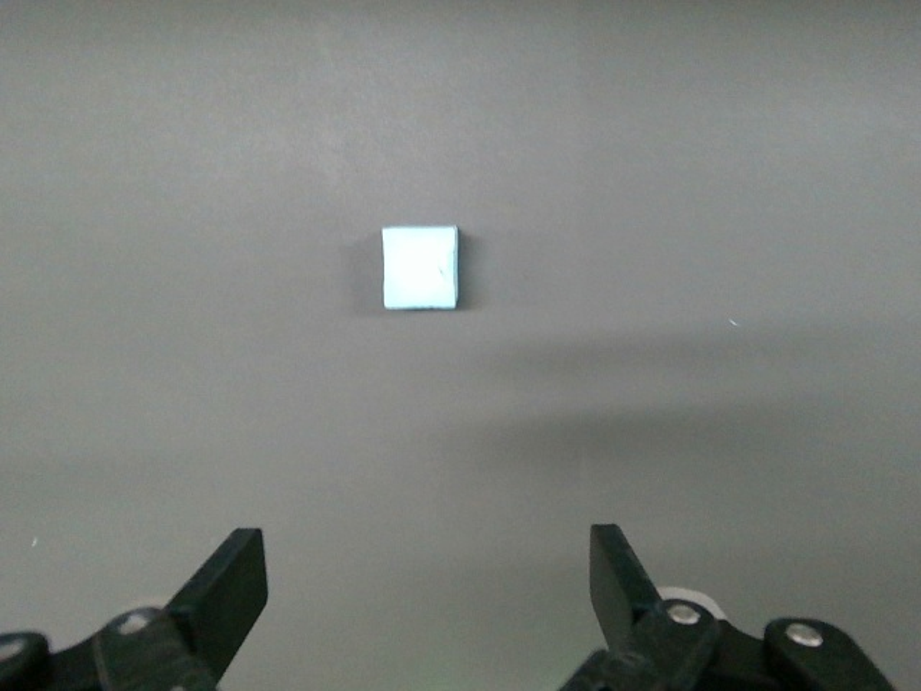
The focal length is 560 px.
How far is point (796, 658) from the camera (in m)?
0.091
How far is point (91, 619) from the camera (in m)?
0.589
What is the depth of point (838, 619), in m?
0.568
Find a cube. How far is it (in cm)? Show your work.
Pixel: (420, 252)
Endpoints: (420, 226), (420, 308)
Size in pixels = 308 − 226 = 82 px
Actual size ≈ 6.9 cm
Distance = focal length × actual size / size in pixels = 560 × 6.9 / 82 = 47.1 cm
